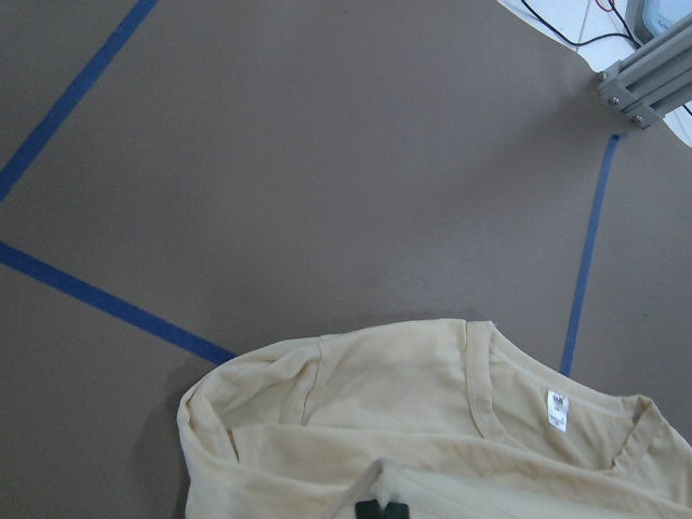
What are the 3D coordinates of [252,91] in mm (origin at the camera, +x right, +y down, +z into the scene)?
(-66, -121, 357)

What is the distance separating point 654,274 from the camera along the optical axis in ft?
1.522

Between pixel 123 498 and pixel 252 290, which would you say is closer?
pixel 123 498

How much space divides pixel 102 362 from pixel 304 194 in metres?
0.165

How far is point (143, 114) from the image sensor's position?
0.323 m

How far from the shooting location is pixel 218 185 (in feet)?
1.083

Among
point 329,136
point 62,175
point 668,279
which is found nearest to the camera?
point 62,175

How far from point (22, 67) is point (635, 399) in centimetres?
49.2

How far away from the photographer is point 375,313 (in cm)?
34.8

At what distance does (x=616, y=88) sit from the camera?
478mm

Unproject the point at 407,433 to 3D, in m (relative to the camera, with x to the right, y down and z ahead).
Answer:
(0.039, 0.110, 0.321)

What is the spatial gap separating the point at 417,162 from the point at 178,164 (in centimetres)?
18.0

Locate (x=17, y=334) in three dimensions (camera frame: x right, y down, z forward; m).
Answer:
(-0.175, 0.039, 0.267)

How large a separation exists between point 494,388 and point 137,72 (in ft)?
1.064

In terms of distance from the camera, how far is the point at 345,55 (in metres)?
0.395

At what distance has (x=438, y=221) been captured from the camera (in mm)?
388

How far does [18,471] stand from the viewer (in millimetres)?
252

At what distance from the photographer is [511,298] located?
39.5 centimetres

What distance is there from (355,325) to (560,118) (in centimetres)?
29.3

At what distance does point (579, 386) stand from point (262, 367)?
9.62 inches

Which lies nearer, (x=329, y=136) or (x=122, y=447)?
(x=122, y=447)

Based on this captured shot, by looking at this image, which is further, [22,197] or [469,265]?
[469,265]

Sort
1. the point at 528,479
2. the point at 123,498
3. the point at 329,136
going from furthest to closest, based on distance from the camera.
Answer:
the point at 329,136 > the point at 528,479 > the point at 123,498
